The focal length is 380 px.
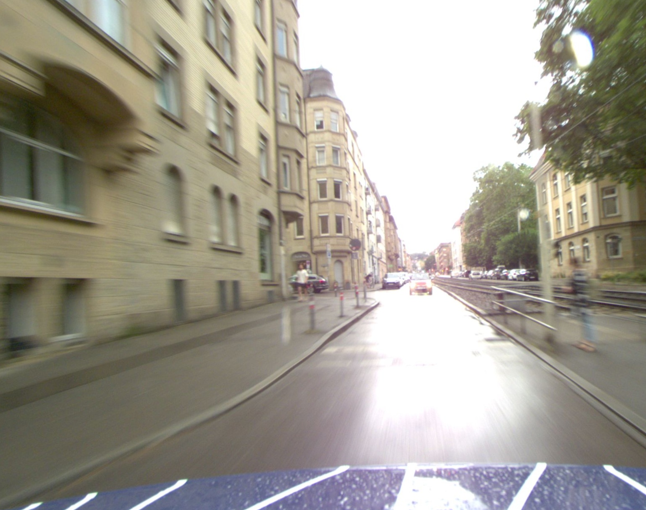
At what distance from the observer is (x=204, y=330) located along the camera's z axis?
37.9 ft

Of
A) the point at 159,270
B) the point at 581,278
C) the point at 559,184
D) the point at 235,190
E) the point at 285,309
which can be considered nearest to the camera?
the point at 159,270

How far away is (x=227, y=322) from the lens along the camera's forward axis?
1295cm

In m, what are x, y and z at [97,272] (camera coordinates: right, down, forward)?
(-4.37, 0.37, 9.08)

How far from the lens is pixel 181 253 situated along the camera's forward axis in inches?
464

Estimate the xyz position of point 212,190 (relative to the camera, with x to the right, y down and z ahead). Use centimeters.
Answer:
(-339, -208, 1399)

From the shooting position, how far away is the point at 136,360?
8169 mm

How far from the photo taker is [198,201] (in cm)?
1281

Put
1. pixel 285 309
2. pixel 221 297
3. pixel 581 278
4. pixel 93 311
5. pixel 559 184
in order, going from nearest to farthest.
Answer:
pixel 93 311, pixel 221 297, pixel 285 309, pixel 581 278, pixel 559 184

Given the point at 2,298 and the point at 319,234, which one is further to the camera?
the point at 319,234

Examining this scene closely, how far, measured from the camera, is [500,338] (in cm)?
963

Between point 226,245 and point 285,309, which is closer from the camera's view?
point 226,245

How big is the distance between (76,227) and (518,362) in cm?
896

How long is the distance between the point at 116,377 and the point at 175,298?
15.7ft

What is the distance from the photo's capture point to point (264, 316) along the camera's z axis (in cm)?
1427

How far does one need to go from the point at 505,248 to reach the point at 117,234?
5731 centimetres

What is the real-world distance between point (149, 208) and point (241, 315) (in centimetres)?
529

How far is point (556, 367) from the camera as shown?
5.38m

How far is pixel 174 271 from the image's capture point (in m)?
11.4

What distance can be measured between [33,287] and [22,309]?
492 millimetres

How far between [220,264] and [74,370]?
250 inches

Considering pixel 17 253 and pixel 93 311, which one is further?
pixel 93 311

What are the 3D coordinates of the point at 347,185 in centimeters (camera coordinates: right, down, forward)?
(262, -644, 3656)
